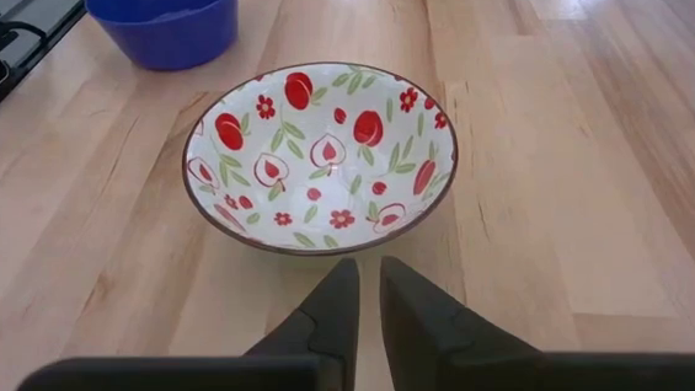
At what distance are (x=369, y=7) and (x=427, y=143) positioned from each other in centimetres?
23.5

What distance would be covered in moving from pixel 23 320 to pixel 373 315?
0.168 metres

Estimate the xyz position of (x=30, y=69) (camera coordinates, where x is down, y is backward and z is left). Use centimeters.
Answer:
(-10.6, -32.8, 26.6)

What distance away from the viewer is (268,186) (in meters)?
0.217

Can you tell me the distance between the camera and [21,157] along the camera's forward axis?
260mm

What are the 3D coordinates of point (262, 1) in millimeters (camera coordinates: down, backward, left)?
(-188, -390, 83)

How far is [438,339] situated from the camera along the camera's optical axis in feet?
0.215

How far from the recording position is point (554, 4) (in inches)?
14.43

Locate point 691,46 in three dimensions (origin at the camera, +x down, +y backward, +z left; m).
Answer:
(-0.114, -0.317, -0.264)

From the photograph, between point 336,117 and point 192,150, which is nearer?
point 192,150

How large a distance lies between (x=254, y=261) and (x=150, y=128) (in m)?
0.139

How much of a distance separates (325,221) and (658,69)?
27.6 cm

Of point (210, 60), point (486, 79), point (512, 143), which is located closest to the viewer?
point (512, 143)

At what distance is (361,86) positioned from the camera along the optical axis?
213 millimetres

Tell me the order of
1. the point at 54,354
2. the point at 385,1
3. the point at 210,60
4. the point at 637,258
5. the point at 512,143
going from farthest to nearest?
the point at 385,1
the point at 210,60
the point at 512,143
the point at 637,258
the point at 54,354

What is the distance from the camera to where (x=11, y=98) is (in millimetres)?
304

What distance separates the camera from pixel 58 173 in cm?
24.9

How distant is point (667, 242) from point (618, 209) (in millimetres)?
27

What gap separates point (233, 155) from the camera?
206 mm

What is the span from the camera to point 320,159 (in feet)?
0.751

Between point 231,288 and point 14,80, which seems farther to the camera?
point 14,80

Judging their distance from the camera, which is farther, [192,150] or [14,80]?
[14,80]

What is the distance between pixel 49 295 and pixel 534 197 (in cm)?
26.1
